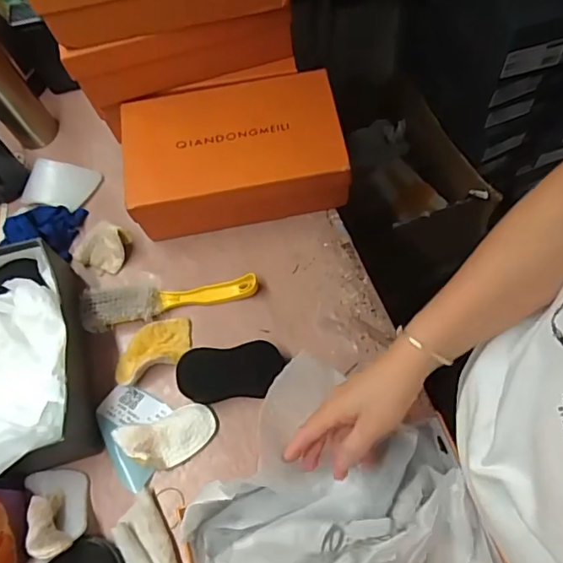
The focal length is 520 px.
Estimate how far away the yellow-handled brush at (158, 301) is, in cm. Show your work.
Edge pixels: (80, 312), (256, 293)
Physical size across the view ≈ 23.1 cm
Apparent size = sqrt((256 - 80)^2 + (312 - 293)^2) = 177 px
Distance from the camera = focal length * physical size / apparent size = 520 * 23.1 / 177 = 67.9 cm
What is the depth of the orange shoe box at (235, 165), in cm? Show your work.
Edge pixels: (123, 176), (343, 135)
Physical size across the view ≈ 31.2 cm
Apparent size = sqrt((343 - 123)^2 + (176 - 135)^2) = 224 px
Distance from the camera = focal length * physical size / apparent size = 520 * 31.2 / 224 = 72.4 cm
